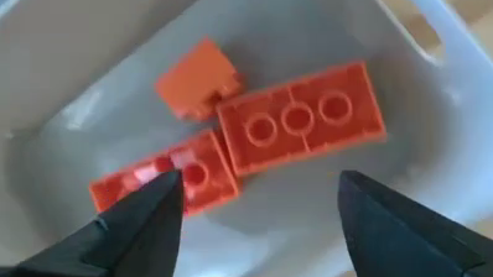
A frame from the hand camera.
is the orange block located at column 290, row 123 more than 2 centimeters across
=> Yes.
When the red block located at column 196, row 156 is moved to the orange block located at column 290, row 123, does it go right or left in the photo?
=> Right.
